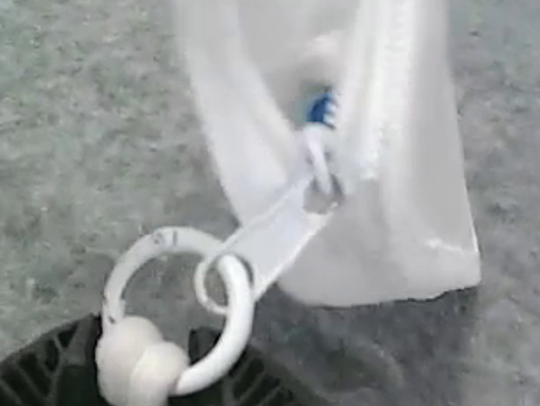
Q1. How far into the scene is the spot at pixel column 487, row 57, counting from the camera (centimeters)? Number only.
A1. 38.9

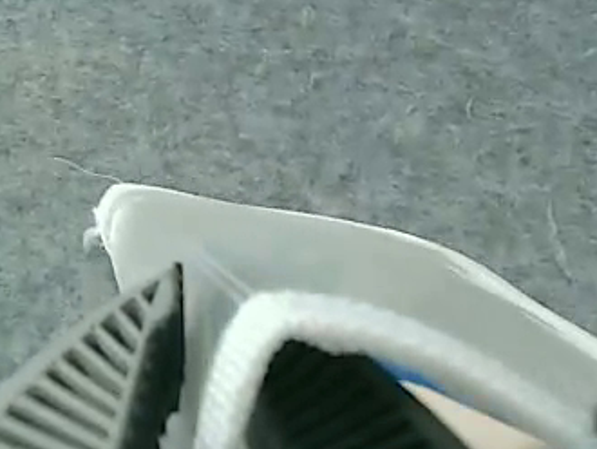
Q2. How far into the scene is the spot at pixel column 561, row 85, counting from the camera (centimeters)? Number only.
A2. 33.8

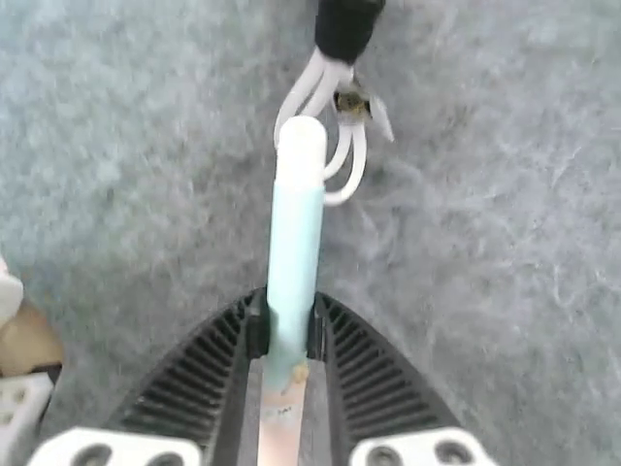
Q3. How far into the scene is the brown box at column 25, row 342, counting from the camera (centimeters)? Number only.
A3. 21.1

